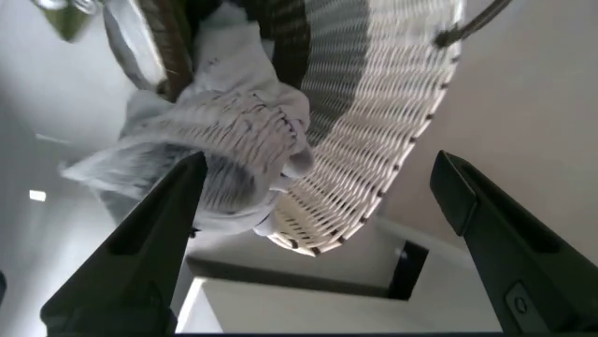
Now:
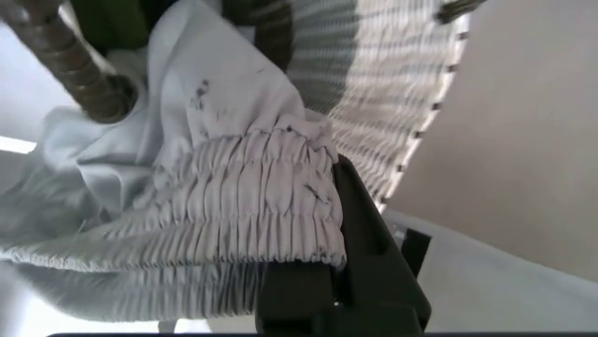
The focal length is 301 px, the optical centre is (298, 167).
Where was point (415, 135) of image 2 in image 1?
[410, 140]
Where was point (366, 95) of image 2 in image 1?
[371, 106]
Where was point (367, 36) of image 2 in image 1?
[376, 55]
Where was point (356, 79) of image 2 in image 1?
[363, 91]
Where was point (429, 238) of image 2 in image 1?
[426, 251]
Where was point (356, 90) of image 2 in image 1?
[363, 101]
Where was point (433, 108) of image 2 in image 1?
[427, 117]
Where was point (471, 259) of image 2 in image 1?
[466, 273]
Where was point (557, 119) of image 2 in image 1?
[551, 143]
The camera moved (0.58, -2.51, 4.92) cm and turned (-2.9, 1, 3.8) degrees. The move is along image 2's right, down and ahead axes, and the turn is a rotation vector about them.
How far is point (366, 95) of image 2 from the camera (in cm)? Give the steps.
Same point in image 1: (371, 106)
Lens distortion: small
With the camera's turn undone = (371, 106) rotated by (2.9, -1, -3.8) degrees = (362, 86)
Disparity in y = 86 - 95 = -9 px, too small to triangulate
Depth: about 35.4 cm
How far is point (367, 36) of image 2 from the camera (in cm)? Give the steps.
Same point in image 1: (376, 55)
Lens distortion: small
With the camera's turn undone = (376, 55) rotated by (2.9, -1, -3.8) degrees = (364, 33)
Disparity in x = 364 - 367 = -3 px, too small to triangulate
Depth: about 35.2 cm
